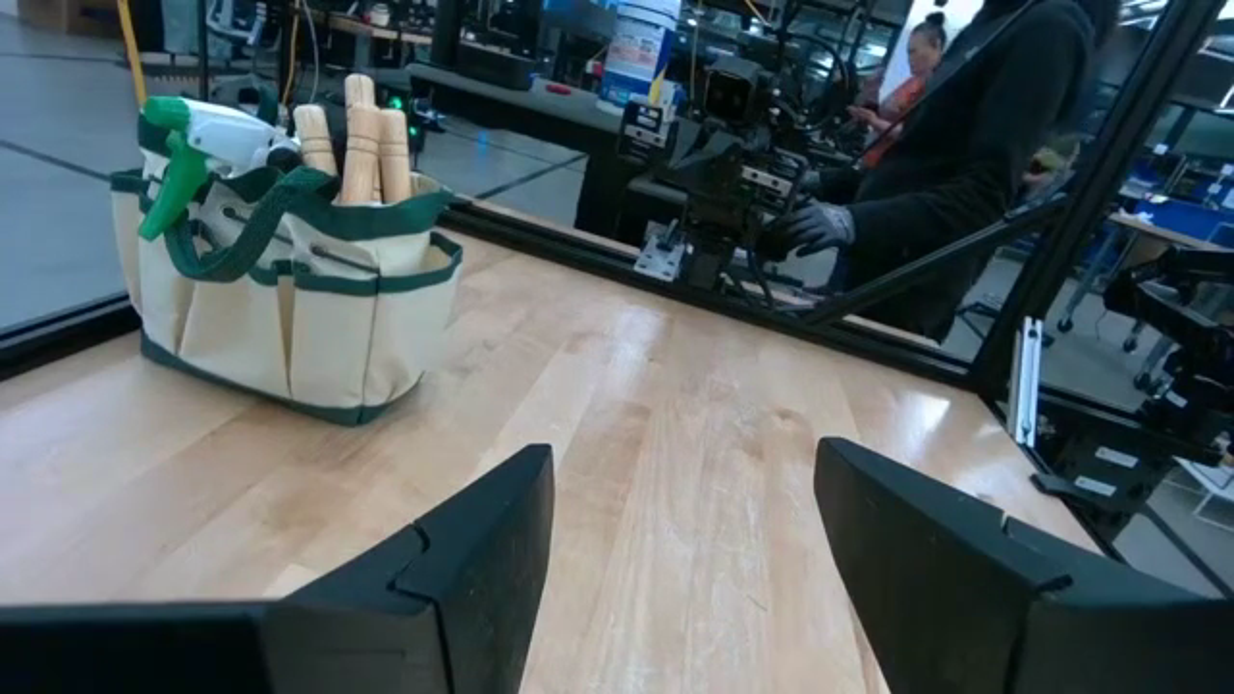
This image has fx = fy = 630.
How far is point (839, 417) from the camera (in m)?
0.580
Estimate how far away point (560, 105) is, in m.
1.110
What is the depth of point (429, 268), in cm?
38.4
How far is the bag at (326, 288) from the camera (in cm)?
36.0
